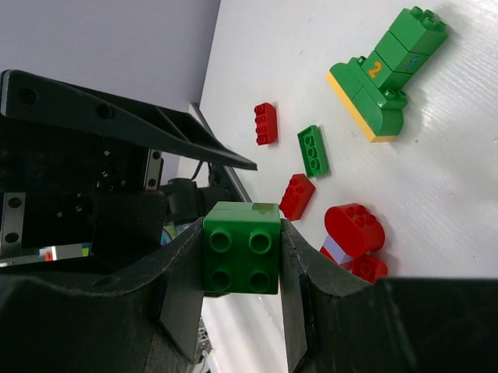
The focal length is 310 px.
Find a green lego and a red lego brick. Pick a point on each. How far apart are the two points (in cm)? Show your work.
Green lego: at (415, 27), depth ~ 24.1 cm
Red lego brick: at (299, 190), depth ~ 41.2 cm
Offset in the image plane ~ 15.0 cm
Depth offset = 41.2 - 24.1 = 17.1 cm
Total distance = sqrt(offset in the image plane**2 + depth offset**2) = sqrt(15.0**2 + 17.1**2) = 22.7 cm
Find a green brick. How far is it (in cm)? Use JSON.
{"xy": [241, 231], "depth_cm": 12.6}
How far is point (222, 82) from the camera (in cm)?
62.4
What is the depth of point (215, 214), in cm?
13.7
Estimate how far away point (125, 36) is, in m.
0.61
